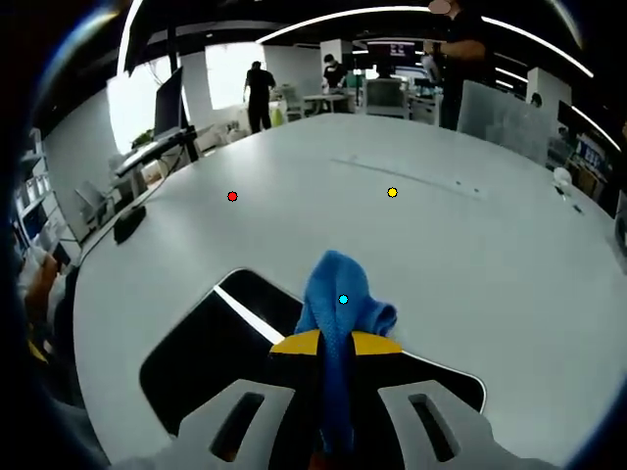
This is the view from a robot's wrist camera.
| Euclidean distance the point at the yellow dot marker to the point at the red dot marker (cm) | 23.6 |
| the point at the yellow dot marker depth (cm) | 26.5 |
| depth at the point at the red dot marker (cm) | 29.5 |
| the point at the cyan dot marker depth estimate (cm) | 11.5 |
